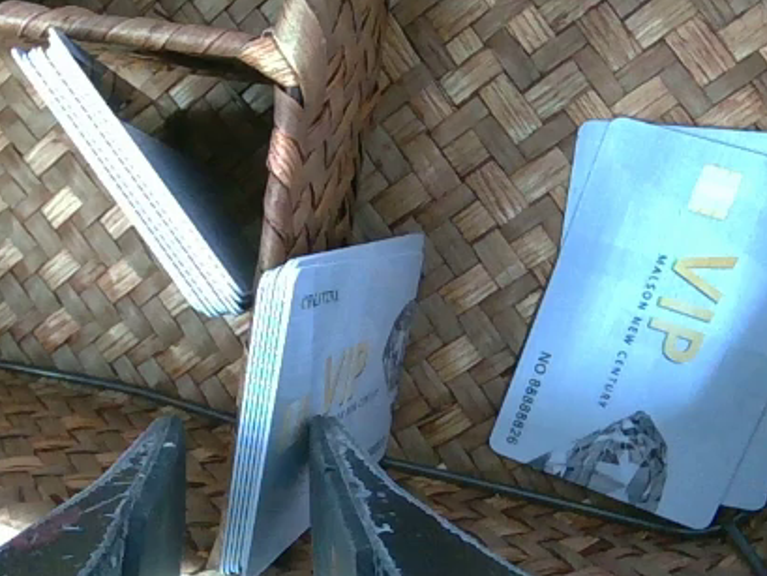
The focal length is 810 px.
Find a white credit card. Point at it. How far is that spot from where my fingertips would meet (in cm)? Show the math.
Where the fingertips would meet: pixel (247, 431), depth ~ 14.9 cm
White credit card: pixel (707, 229), depth ~ 17.8 cm
Forward = object depth - fingertip depth = 17.8 - 14.9 = 2.9 cm
Right of the fingertips ~ 10.1 cm
Down from the fingertips ~ -4.0 cm
Straight-line distance = sqrt(forward**2 + right**2 + down**2) = sqrt(2.9**2 + 10.1**2 + (-4.0)**2) = 11.2 cm
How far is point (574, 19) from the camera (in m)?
0.184
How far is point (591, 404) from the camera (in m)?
0.192
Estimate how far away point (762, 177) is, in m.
0.172
